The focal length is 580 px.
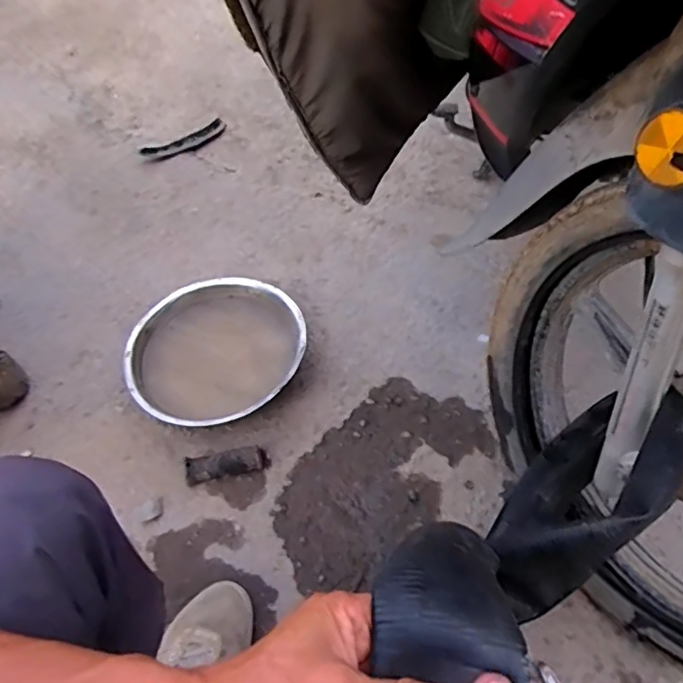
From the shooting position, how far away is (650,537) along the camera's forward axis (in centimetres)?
79.9

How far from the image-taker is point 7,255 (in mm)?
1133

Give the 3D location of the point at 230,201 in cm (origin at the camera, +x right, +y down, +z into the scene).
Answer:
(-24.1, -30.6, 126.5)

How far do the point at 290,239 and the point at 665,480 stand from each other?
815 mm

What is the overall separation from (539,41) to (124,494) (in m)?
0.786

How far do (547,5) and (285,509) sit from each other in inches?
27.00

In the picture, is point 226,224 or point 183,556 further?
point 226,224

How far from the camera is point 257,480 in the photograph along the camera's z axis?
85.8 cm

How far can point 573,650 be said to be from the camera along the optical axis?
717mm

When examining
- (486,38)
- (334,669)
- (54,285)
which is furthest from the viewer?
(54,285)

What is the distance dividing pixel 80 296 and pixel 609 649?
1016 millimetres

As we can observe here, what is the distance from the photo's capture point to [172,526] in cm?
82.9

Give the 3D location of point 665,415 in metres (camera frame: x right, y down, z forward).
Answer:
(0.289, 0.066, 0.518)

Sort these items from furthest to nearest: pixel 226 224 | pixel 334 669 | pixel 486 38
pixel 226 224
pixel 486 38
pixel 334 669

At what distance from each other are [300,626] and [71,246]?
1.045 m

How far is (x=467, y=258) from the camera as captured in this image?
1083mm

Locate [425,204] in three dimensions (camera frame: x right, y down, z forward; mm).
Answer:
(174, -284, 1198)

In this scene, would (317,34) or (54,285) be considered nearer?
(317,34)

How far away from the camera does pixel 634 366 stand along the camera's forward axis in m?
0.541

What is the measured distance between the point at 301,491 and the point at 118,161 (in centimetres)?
87.2

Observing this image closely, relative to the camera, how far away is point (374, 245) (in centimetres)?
113.1

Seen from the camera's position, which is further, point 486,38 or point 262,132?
point 262,132

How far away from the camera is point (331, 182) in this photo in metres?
1.256
